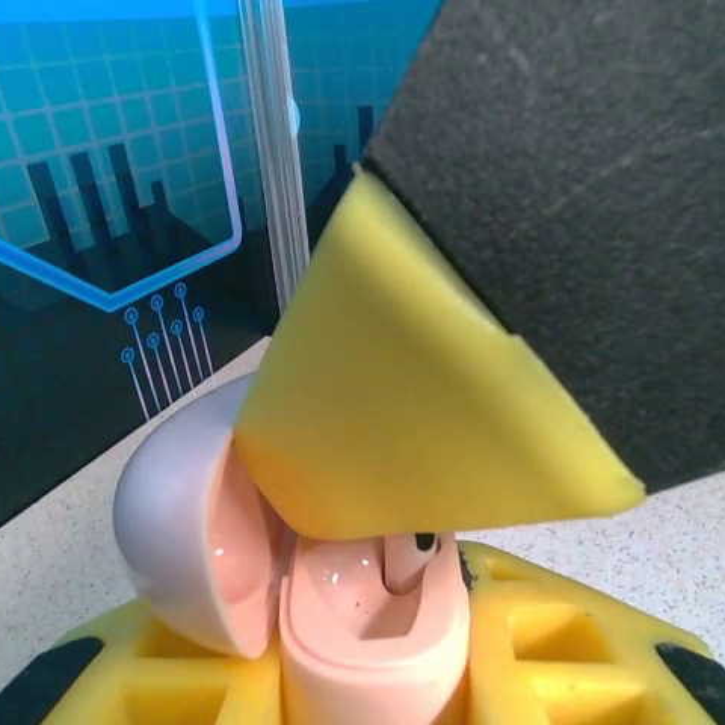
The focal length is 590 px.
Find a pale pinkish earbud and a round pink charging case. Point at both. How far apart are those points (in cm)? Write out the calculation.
Pale pinkish earbud: at (407, 562), depth ~ 6.9 cm
Round pink charging case: at (369, 642), depth ~ 6.2 cm
Gap in the image plane ~ 0.7 cm
Depth gap = 6.9 - 6.2 = 0.7 cm
Distance = sqrt(gap in the image plane**2 + depth gap**2) = sqrt(0.7**2 + 0.7**2) = 1.0 cm
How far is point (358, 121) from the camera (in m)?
0.698
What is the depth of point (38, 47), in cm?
49.2
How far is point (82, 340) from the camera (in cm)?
58.4
